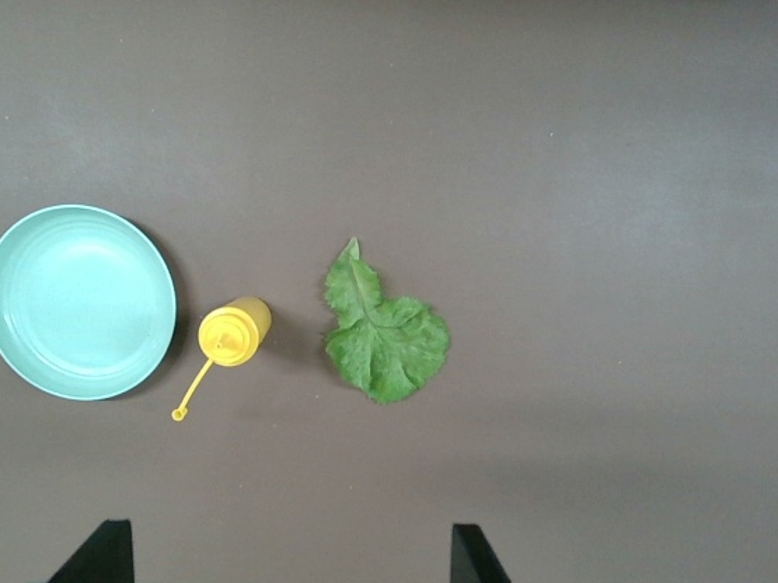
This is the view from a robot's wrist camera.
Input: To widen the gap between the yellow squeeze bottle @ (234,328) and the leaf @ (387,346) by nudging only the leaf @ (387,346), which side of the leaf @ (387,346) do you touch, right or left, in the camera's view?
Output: left
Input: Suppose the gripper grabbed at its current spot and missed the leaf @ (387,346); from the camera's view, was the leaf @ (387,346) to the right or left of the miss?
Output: right
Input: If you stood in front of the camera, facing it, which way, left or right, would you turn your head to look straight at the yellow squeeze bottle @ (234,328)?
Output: right
